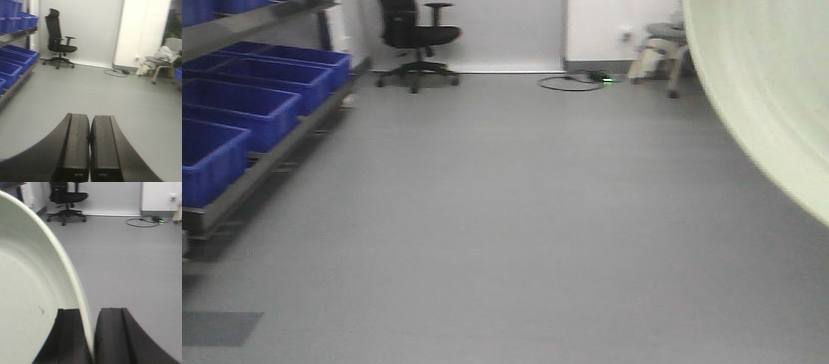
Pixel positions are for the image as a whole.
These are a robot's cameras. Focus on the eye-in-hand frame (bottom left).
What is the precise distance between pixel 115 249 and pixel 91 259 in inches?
14.71

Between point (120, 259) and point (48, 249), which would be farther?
point (120, 259)

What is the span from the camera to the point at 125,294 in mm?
1944

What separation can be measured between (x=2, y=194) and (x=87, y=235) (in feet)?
10.622

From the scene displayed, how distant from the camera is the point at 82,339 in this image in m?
0.090

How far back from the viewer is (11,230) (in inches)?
6.20

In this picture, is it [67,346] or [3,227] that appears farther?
[3,227]

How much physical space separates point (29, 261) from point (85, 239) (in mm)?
3088

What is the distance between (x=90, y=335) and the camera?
0.092m

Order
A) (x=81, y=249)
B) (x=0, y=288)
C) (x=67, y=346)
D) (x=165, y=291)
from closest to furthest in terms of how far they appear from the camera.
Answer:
(x=67, y=346) < (x=0, y=288) < (x=165, y=291) < (x=81, y=249)

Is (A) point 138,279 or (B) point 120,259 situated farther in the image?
(B) point 120,259

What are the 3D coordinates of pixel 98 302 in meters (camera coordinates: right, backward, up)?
(0.052, -1.864, -0.223)

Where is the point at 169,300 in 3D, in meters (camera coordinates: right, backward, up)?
(0.576, -1.837, -0.205)

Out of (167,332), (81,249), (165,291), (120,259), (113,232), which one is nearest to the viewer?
(167,332)

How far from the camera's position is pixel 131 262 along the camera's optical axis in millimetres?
2494

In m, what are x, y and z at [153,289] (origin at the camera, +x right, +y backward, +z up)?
(0.501, -1.982, -0.135)

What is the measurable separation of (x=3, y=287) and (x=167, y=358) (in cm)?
12.0

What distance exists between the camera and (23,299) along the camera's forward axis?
15.9 centimetres

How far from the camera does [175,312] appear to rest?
1.716 m

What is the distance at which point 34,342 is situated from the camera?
156mm

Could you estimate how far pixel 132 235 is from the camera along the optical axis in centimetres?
325.1

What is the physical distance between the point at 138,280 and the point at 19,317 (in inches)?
79.69

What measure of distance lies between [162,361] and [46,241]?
0.297ft
